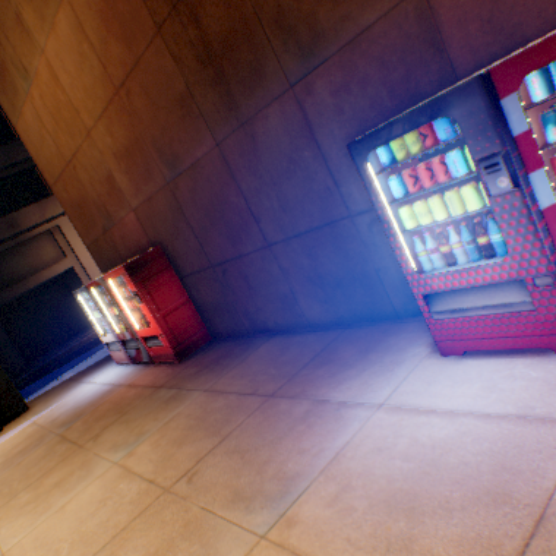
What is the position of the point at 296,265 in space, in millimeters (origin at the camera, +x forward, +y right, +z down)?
(6340, 202, -136)

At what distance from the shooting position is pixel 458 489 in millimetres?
2801

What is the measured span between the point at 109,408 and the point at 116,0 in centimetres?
610

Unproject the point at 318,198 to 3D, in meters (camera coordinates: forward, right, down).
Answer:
(5.57, 0.42, -0.89)

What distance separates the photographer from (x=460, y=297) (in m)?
4.03

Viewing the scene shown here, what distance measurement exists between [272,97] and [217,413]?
3.62 meters

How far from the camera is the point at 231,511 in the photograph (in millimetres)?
3500

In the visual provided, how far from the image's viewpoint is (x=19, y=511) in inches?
209

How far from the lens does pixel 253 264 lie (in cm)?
692

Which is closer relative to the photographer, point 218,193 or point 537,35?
point 537,35

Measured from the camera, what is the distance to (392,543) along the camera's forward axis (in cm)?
261

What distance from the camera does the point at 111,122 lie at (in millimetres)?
7604

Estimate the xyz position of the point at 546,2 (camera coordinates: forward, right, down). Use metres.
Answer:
(3.54, 1.74, -1.81)

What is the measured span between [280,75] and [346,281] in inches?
95.7

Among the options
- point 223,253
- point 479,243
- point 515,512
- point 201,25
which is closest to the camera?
point 515,512

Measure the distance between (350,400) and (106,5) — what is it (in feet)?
19.6

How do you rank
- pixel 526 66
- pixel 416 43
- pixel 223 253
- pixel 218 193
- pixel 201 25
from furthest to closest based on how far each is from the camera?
pixel 223 253 > pixel 218 193 > pixel 201 25 > pixel 416 43 > pixel 526 66

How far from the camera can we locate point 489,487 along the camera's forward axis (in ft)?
8.93

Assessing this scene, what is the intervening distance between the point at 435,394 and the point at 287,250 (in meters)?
3.01

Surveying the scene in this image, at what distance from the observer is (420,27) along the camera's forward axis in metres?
4.09

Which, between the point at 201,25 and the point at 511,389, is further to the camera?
the point at 201,25

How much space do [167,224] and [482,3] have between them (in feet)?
18.0
